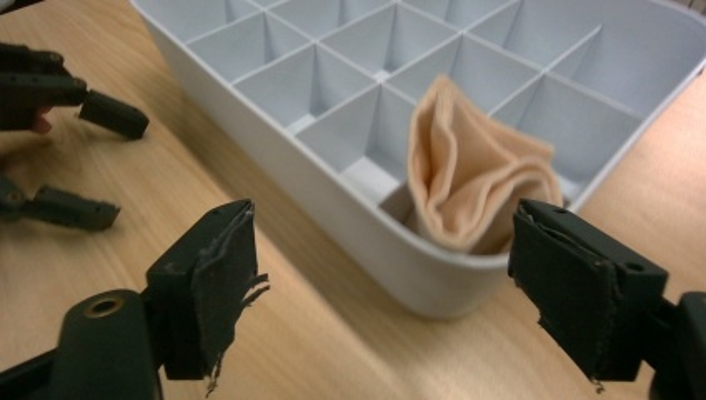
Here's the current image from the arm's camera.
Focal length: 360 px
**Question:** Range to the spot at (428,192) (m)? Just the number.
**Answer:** 0.142

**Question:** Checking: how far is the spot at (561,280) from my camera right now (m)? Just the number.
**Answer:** 0.076

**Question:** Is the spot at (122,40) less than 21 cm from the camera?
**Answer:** Nope

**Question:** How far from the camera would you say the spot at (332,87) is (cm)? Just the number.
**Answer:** 25.4

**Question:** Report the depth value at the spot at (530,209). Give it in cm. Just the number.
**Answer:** 8.9

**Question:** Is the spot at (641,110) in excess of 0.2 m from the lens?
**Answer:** Yep

